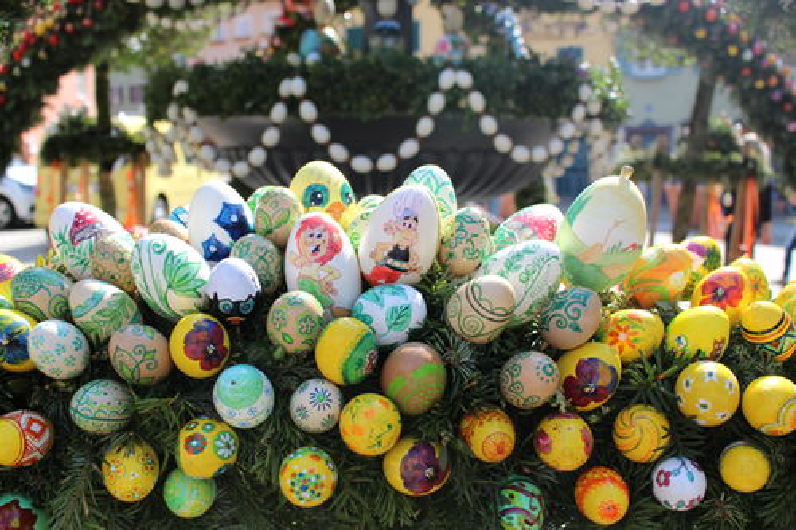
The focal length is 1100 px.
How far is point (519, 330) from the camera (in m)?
0.820
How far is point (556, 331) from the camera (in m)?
0.790
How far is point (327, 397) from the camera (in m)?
0.764
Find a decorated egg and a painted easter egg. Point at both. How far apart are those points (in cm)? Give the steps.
Decorated egg: pixel (602, 233), depth ≈ 82.4 cm
Painted easter egg: pixel (401, 237), depth ≈ 80.9 cm
Gap in the image plane ≈ 15.0 cm
Depth gap = 82.4 - 80.9 = 1.5 cm
Distance = √(gap in the image plane² + depth gap²) = √(15.0² + 1.5²) = 15.1 cm
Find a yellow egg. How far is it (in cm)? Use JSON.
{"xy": [589, 374], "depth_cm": 77.4}
